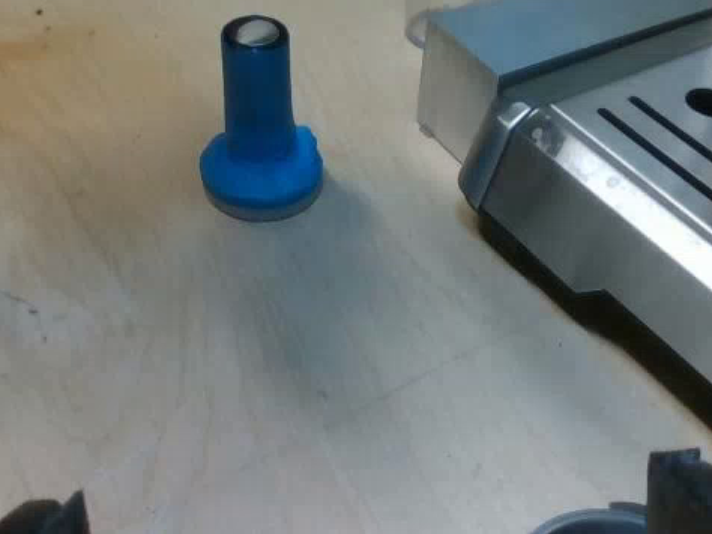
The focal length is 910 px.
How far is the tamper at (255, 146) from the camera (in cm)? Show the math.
True span ≈ 7.5 cm
Edges: (224, 27), (274, 218)
Apparent span = √((274 − 224)² + (218 − 27)²) = 197 px
Depth = focal length × true span / apparent span = 910 × 7.5 / 197 = 34.6 cm
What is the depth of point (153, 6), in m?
0.485
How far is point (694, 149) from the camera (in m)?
0.326
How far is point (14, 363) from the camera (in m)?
0.319
